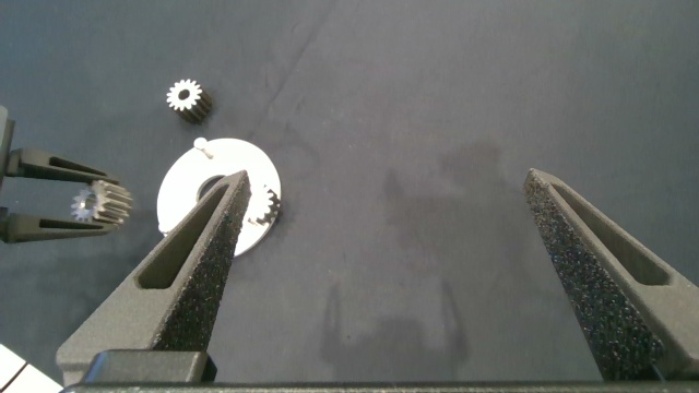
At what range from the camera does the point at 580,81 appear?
0.392m

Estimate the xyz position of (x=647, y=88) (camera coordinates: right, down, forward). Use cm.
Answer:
(31.7, -11.7, 38.2)

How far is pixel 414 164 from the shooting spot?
38.3 cm

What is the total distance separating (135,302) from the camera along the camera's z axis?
0.238 feet

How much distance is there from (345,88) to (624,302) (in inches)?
15.08

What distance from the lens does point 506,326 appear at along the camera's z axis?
32.6 centimetres

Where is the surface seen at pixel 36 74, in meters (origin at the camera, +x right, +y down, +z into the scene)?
(-0.438, -0.169, 0.486)

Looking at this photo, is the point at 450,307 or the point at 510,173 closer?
the point at 450,307

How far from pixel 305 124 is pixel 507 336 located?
0.994 ft

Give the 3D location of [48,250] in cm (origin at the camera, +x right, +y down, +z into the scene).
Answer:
(-34.9, 6.1, 40.1)

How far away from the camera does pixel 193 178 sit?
39.8cm

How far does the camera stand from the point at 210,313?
8.9 cm

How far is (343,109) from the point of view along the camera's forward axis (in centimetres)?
41.3

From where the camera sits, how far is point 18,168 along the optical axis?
273 millimetres

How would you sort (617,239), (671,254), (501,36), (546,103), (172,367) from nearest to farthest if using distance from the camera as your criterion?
(172,367), (617,239), (671,254), (546,103), (501,36)

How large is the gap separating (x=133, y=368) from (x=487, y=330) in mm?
324

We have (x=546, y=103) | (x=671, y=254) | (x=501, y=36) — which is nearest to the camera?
(x=671, y=254)

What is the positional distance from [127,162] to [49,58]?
0.225 m

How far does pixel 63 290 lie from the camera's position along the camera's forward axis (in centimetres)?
38.4

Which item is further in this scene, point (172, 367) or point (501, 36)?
point (501, 36)

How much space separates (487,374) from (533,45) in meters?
0.362

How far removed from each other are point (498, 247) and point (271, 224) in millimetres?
233
